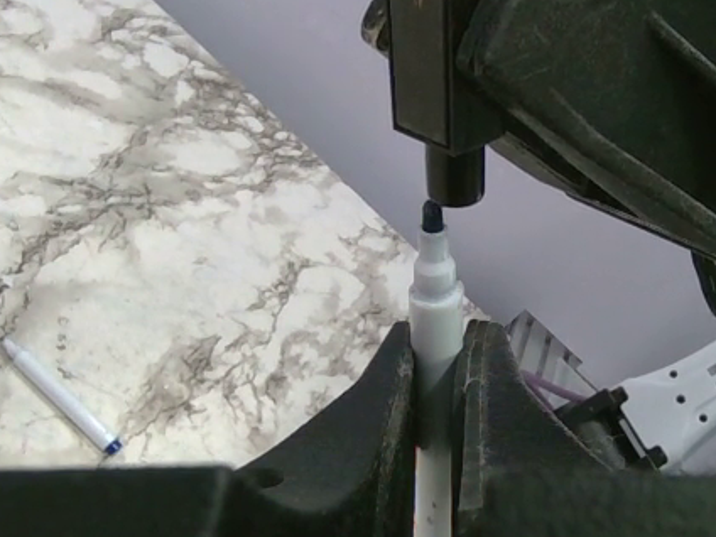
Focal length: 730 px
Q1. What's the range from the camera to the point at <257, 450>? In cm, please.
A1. ~47.7 centimeters

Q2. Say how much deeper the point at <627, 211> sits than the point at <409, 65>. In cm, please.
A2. ~4.8 centimeters

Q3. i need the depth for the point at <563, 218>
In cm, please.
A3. ~75.1 centimeters

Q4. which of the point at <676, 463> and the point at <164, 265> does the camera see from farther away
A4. the point at <164, 265>

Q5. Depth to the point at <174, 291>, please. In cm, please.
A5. ~52.6 centimeters

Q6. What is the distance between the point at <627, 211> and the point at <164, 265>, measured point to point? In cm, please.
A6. ~43.2 centimeters

